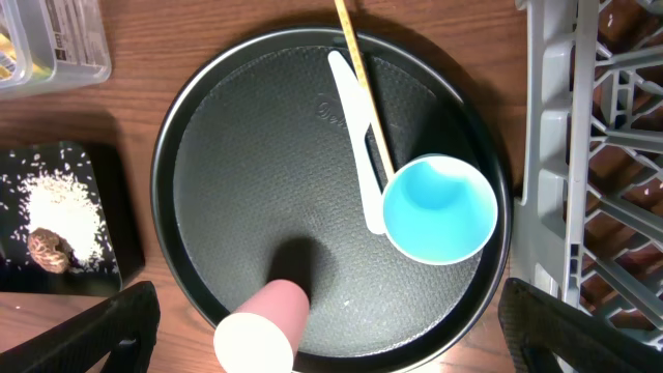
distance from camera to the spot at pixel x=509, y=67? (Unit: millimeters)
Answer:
273
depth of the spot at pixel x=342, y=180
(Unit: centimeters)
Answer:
32.8
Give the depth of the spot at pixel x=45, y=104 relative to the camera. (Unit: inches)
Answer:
15.9
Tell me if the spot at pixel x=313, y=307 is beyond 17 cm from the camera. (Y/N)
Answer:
Y
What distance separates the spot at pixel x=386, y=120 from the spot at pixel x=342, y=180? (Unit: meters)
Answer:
0.071
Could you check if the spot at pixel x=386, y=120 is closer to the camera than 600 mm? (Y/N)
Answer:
Y
